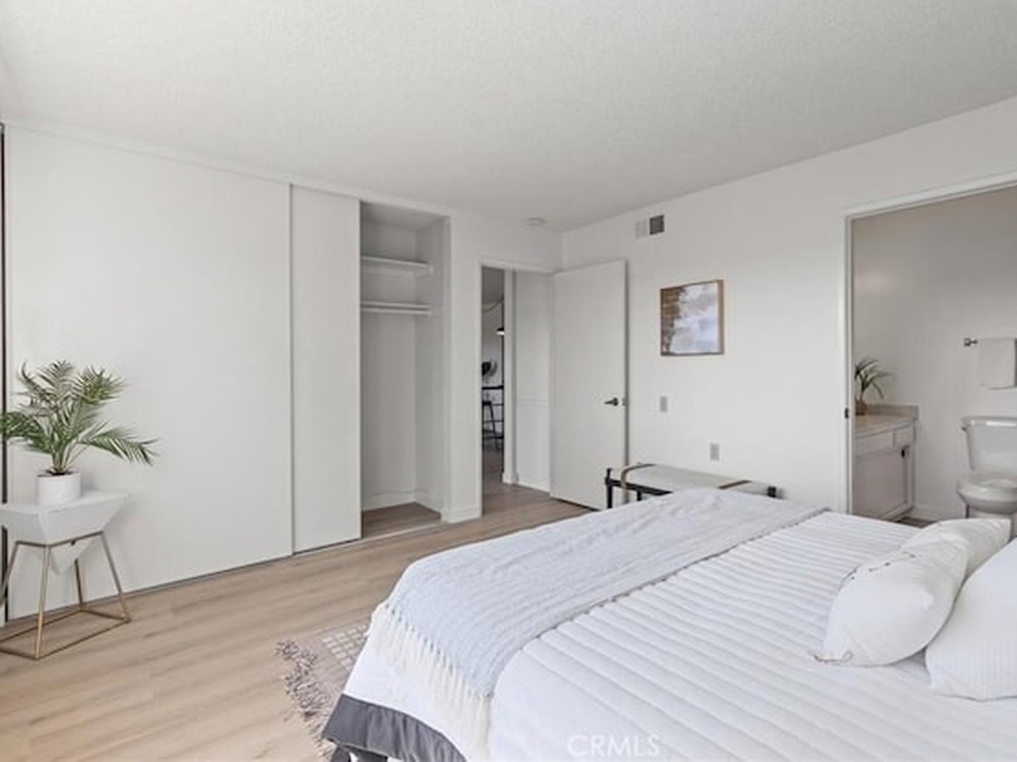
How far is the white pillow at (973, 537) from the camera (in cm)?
136.9
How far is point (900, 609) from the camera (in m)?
1.02
